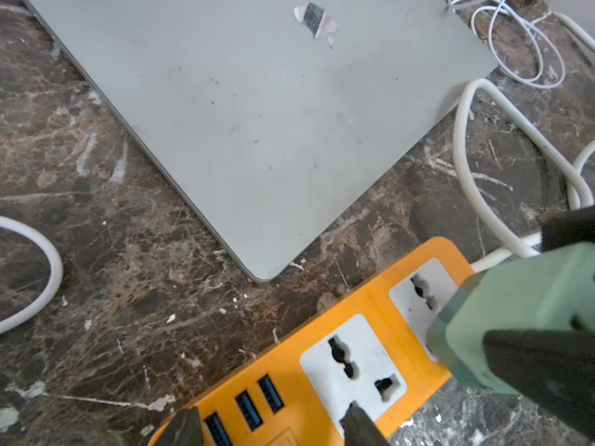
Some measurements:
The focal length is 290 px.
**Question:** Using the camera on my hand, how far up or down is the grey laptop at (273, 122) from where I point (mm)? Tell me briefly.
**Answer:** The grey laptop at (273, 122) is 78mm up.

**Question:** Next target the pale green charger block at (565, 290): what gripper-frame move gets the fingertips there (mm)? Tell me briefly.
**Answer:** It's 81mm to the right, 45mm up and 5mm forward.

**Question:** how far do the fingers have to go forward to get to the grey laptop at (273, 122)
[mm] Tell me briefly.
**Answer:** Around 121mm forward.

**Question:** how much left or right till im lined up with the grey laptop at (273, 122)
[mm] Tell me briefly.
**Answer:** Around 3mm to the right.

